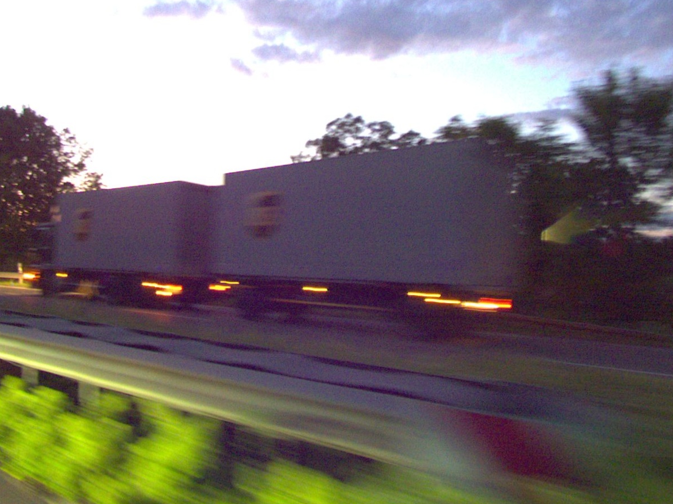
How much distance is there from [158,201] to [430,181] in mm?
9024

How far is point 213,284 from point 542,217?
9408 millimetres

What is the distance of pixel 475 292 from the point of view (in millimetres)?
11905

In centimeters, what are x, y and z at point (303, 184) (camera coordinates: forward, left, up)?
(1365, 82, 158)

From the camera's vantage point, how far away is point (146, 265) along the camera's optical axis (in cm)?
1718

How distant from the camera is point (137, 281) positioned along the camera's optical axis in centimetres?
1766

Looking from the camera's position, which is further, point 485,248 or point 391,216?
point 391,216

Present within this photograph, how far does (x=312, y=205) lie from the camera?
1343cm

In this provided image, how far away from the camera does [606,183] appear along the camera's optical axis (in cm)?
1639

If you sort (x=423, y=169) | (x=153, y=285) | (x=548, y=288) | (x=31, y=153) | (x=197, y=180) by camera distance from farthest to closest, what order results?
1. (x=31, y=153)
2. (x=153, y=285)
3. (x=197, y=180)
4. (x=548, y=288)
5. (x=423, y=169)

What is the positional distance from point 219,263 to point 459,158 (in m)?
8.44

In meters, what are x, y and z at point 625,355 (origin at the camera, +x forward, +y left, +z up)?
(10.89, -5.07, -1.79)

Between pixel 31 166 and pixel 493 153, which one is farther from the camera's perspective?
pixel 31 166

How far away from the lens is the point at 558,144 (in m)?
16.8

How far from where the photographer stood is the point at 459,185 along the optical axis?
11302 mm

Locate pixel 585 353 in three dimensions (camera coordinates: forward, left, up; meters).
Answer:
(10.90, -4.41, -1.77)

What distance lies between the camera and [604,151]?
17.7 m

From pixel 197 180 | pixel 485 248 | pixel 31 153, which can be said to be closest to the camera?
pixel 485 248

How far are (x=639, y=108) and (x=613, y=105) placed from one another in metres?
0.64

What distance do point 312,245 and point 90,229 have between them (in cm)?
997

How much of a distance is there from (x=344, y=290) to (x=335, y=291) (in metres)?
0.41

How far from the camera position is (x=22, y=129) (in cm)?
3516

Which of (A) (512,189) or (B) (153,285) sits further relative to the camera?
(B) (153,285)
